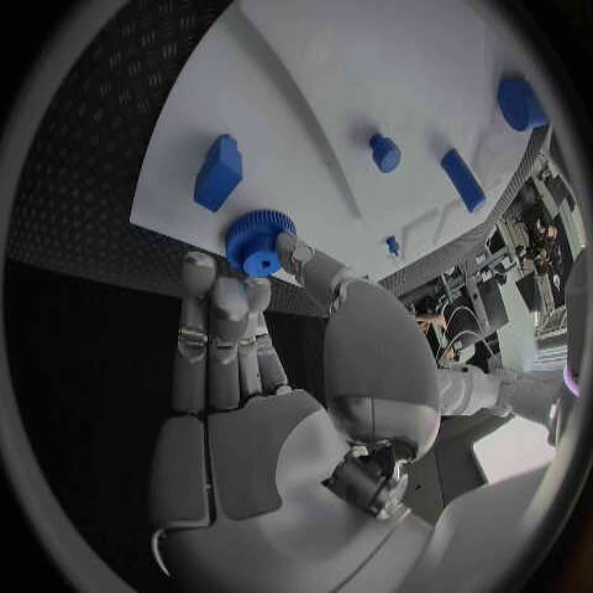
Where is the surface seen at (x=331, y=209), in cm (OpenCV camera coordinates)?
(3.3, -5.6, 12.7)

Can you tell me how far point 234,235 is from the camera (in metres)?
0.110

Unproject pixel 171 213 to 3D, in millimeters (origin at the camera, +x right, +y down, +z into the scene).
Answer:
(-79, -44, 88)

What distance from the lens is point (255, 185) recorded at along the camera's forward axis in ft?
0.305

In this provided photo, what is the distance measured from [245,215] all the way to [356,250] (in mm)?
143

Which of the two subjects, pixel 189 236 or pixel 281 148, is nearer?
pixel 281 148

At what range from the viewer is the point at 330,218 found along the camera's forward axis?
0.135 m

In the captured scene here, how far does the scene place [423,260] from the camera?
309 millimetres

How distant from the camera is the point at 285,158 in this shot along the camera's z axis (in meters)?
0.082

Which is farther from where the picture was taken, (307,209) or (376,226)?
(376,226)

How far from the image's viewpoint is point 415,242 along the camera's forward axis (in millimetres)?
202

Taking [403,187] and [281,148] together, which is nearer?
[281,148]

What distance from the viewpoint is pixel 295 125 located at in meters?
0.067

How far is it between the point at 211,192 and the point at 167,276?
0.128 metres

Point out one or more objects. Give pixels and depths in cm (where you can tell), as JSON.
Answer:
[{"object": "small blue peg", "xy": [386, 152], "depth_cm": 5.9}, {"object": "blue bar", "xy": [463, 180]}, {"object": "blue gear", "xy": [258, 241], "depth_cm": 11.3}]

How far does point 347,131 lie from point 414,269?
41.7 cm

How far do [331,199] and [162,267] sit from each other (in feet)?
0.524

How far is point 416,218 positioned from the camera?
159mm
